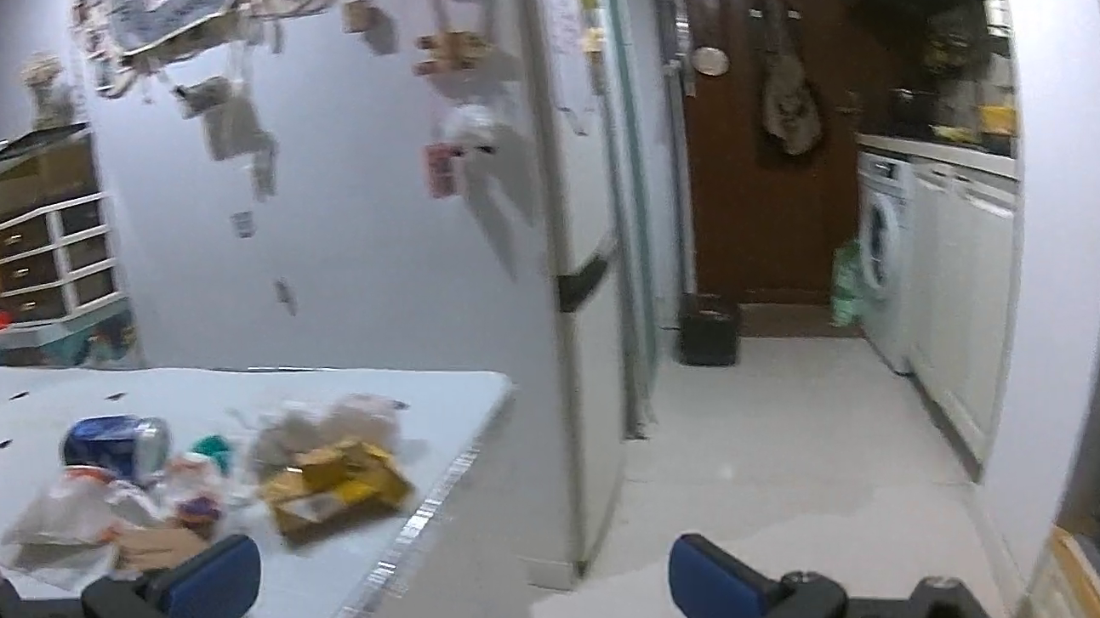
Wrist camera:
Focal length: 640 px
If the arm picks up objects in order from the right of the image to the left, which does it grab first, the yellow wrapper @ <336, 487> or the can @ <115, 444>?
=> the yellow wrapper
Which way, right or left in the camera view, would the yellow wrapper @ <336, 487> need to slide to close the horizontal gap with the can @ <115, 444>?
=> left
